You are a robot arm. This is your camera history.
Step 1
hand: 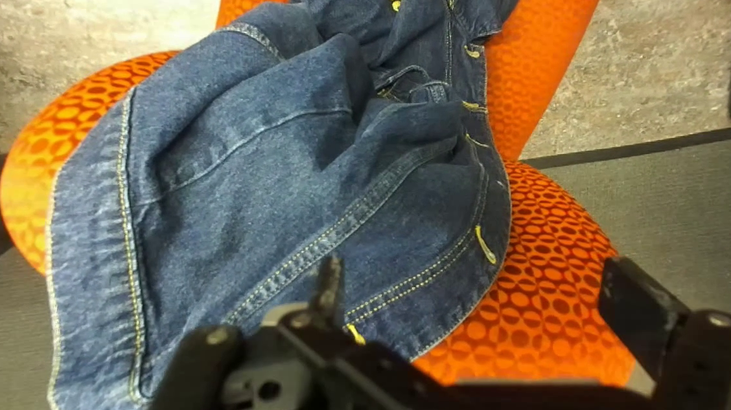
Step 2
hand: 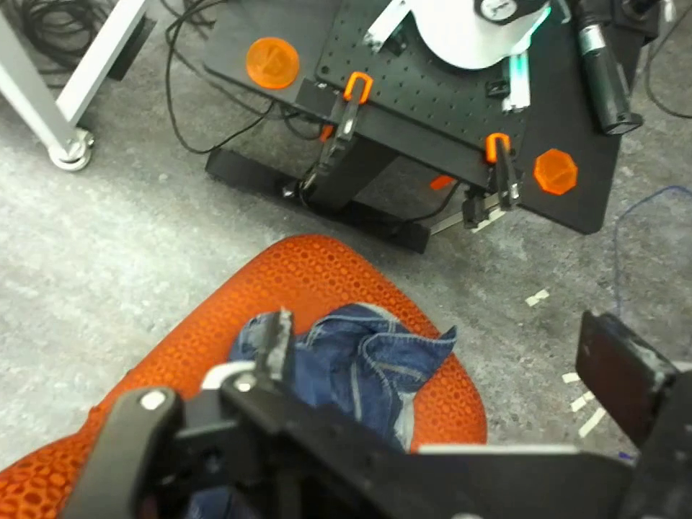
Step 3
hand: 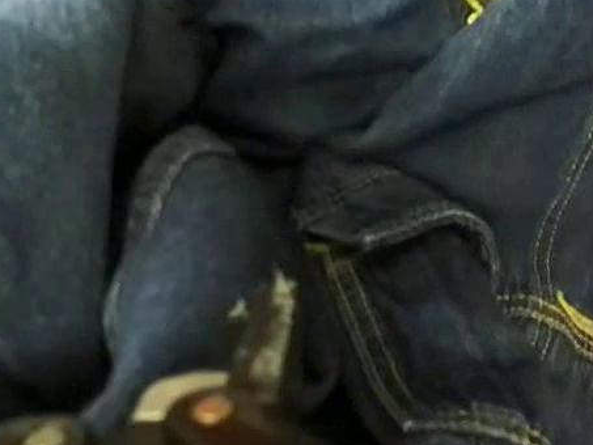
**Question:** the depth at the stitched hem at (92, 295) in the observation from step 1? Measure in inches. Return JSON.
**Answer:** {"estimate_in": 10.4}

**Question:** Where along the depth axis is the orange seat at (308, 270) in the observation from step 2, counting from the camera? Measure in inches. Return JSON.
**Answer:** {"estimate_in": 32.6}

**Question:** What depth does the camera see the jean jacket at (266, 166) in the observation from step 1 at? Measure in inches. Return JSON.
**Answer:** {"estimate_in": 11.2}

